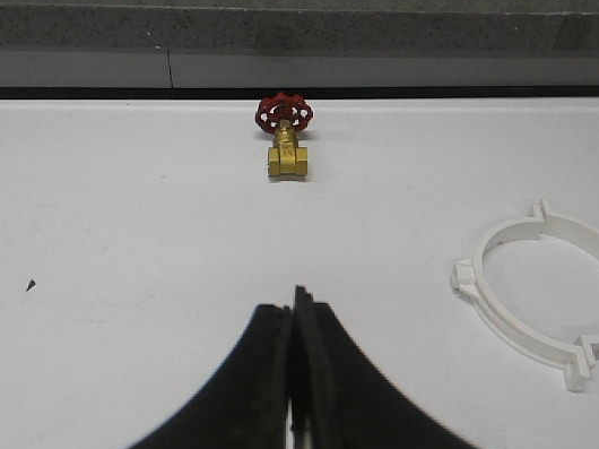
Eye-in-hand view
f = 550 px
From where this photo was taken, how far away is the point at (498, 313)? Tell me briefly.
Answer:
Looks like 37.5 cm.
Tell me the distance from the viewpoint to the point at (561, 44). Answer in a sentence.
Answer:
It's 53.4 cm away.
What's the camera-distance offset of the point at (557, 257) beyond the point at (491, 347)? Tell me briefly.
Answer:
6.1 cm behind.
